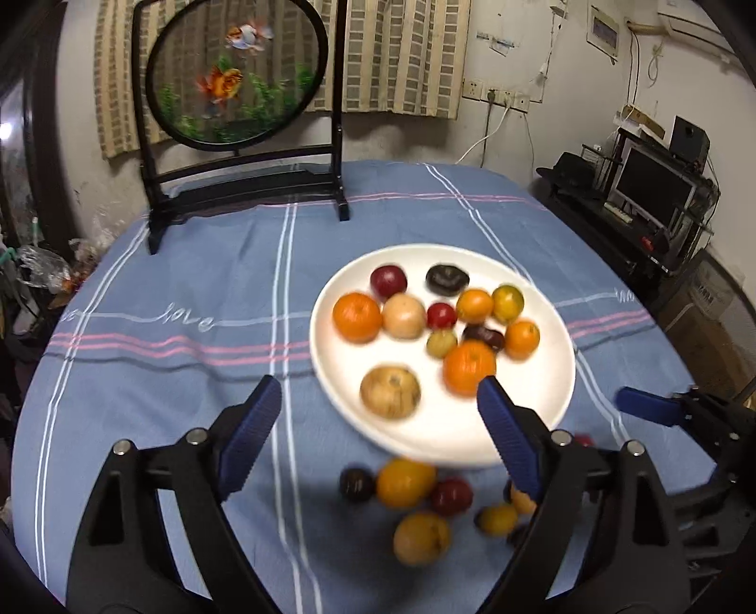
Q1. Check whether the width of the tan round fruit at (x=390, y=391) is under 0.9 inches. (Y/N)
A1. N.

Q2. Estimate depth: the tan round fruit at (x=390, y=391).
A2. 7.8 inches.

